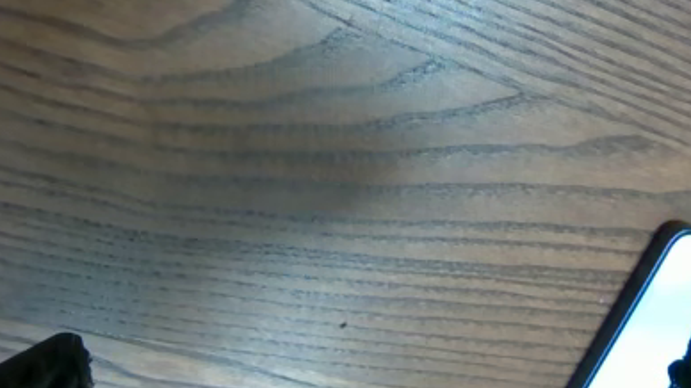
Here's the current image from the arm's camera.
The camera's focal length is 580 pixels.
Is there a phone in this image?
yes

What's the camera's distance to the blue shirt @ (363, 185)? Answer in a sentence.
No blue shirt in view, so I can't say.

